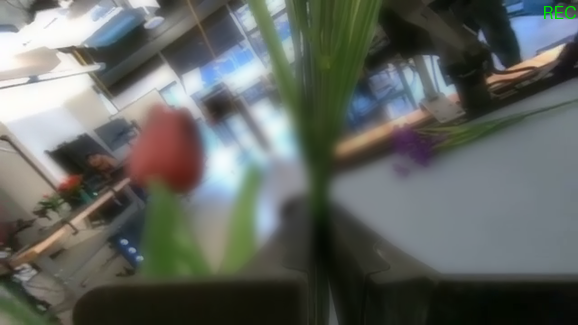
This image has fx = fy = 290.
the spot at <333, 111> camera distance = 0.1m.
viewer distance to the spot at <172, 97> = 4.9m.
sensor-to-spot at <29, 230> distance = 2.8m.
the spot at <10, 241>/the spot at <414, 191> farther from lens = The spot at <10, 241>.
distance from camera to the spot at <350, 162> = 0.7m.
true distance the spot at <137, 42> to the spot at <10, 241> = 3.4m.
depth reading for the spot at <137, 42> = 4.7m.
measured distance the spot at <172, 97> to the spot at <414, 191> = 5.1m.
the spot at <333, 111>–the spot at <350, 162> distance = 0.6m.
